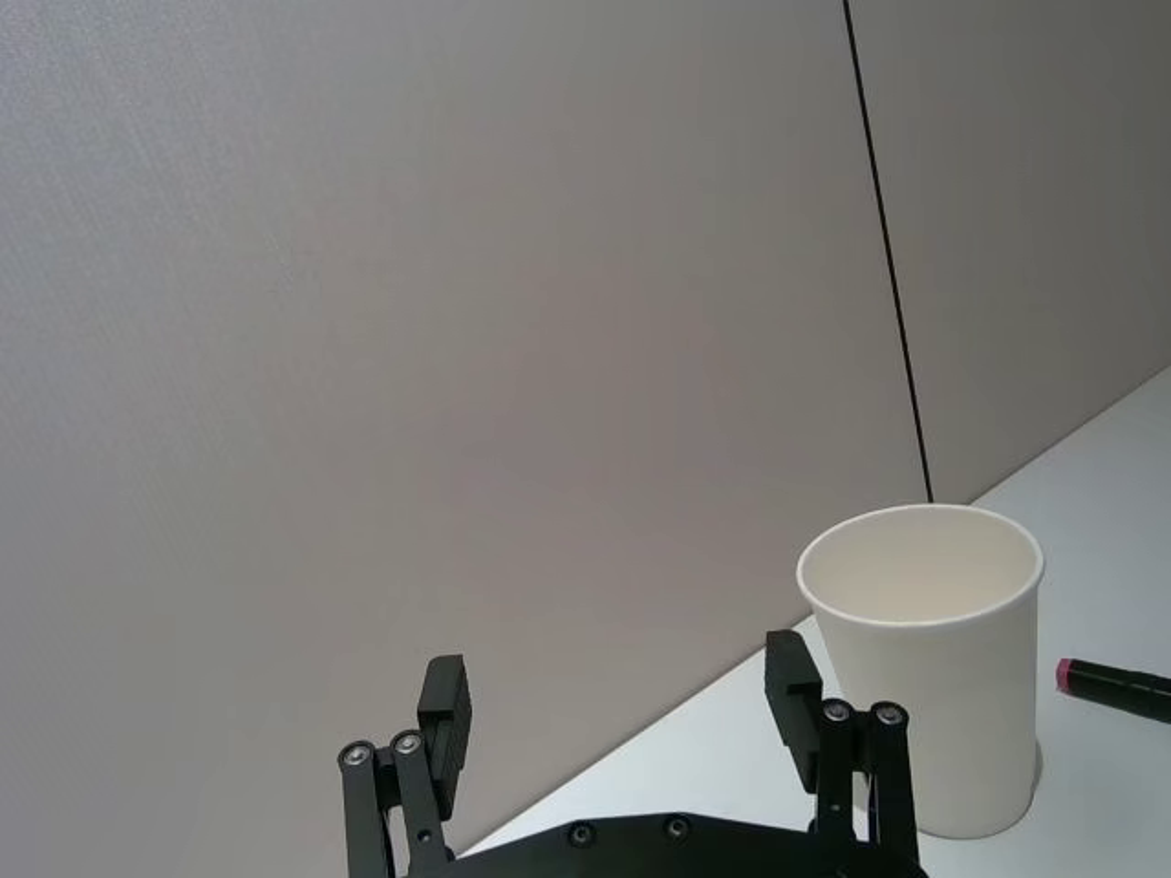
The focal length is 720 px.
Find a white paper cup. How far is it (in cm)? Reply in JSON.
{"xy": [921, 593], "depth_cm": 31.8}
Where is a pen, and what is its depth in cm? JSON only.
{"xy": [1140, 694], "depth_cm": 30.6}
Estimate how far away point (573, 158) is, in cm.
33.7
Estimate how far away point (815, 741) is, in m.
0.150
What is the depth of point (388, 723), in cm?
32.6
